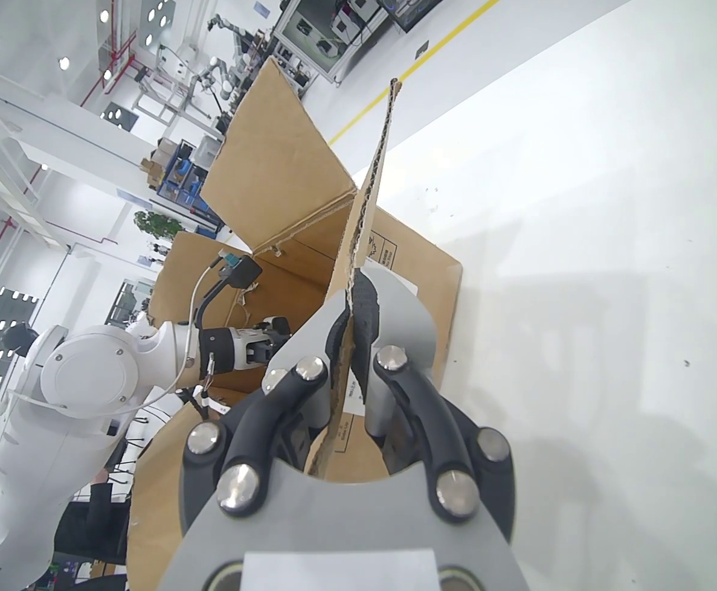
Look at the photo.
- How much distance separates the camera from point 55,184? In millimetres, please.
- The depth is 5648 mm.
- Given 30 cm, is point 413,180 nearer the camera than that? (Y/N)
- N
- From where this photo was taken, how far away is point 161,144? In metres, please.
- Maybe 5.184 m.
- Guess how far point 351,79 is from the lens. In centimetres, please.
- It's 290.0 cm away.
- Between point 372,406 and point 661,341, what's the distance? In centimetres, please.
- 21.6 cm or so.
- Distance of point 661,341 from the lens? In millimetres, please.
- Point 661,341 sits about 178 mm away.
